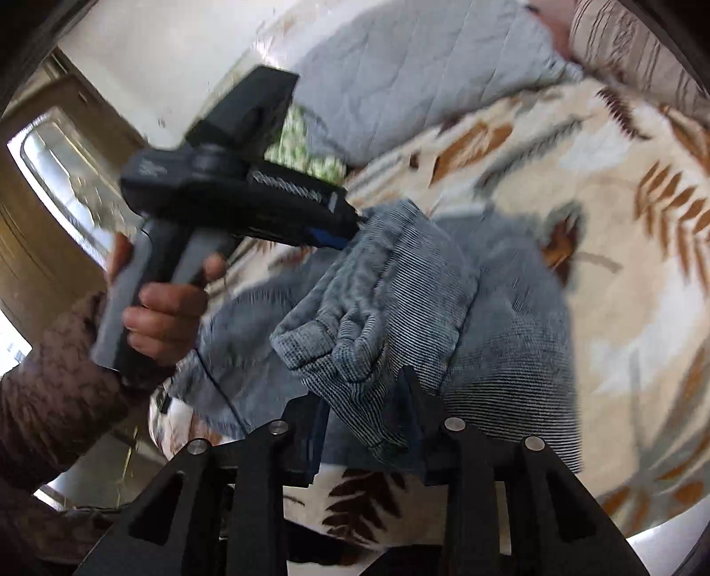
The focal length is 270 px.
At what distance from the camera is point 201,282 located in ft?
0.47

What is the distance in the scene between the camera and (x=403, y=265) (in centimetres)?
13.7

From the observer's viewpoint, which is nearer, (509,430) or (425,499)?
(509,430)

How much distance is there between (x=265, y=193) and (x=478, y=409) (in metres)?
0.14

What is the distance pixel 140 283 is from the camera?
0.12 m

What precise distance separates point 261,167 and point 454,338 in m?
0.13

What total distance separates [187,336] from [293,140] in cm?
58.1

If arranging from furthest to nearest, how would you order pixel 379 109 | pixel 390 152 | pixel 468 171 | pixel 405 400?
pixel 390 152
pixel 379 109
pixel 468 171
pixel 405 400

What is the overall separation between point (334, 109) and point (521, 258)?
0.52 metres

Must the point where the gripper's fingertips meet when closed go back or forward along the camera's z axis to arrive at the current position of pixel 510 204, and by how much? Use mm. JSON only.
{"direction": "forward", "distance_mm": 81}

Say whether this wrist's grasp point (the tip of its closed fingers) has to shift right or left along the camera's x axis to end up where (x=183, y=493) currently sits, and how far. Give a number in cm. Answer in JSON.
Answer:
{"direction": "left", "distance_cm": 4.6}

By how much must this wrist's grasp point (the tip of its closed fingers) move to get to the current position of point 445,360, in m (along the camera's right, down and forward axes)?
(0.042, -0.008, 0.001)

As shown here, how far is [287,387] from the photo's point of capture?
0.21 meters

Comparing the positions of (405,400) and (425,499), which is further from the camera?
(425,499)

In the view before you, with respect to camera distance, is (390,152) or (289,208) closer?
(289,208)

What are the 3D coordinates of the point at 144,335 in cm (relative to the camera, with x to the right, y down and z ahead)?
(-12.9, 1.9, 12.6)

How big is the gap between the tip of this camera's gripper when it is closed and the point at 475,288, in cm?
8.4

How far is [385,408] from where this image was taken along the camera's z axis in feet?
0.37

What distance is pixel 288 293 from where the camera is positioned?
1.029 feet

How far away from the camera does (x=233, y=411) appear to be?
0.743 feet

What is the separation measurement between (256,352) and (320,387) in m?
0.20

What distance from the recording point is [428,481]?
6.5 cm

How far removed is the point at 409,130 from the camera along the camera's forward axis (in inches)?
18.17

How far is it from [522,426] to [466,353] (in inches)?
1.93

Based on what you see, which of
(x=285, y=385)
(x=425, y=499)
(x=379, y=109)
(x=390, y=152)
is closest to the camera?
(x=425, y=499)

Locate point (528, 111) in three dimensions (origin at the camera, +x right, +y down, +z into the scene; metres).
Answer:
(0.273, -0.311, 0.292)

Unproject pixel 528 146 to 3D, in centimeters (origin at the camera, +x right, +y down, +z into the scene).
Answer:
(20.8, -19.4, 24.7)
